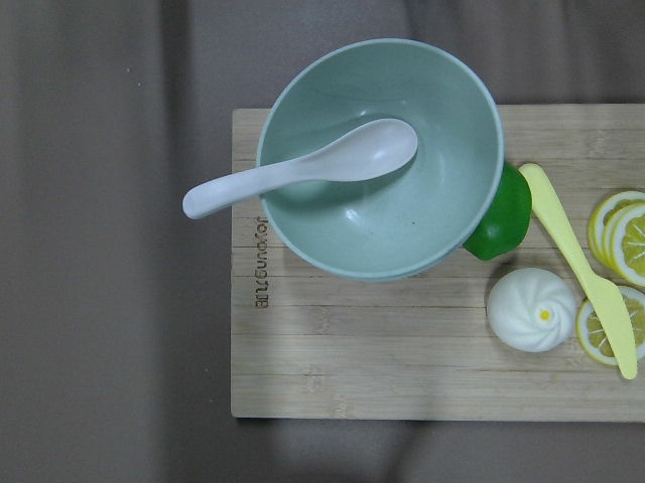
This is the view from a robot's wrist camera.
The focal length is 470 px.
How far away from the viewer does point (73, 275) sit? Reply in plain English. From the viewpoint of this photo, point (73, 275) is 375 mm away.
Looking at this photo, what's the depth of point (532, 213)? Reply in plain English. The estimated depth of point (532, 213) from the camera is 350 mm.
Point (547, 137): more than 200 mm from the lens or not? Yes or no? yes
distance camera point (534, 396)
Reply in plain English. Point (534, 396) lies at roughly 346 mm from the camera.
How far into the scene is point (130, 162), counting from the camera? Reply in plain English. From where the picture was taken, point (130, 162) is about 376 mm away.
Tell me how far into the scene point (62, 179) sits, measured from the camera. Reply in plain English. Point (62, 179) has a depth from the camera of 378 mm.
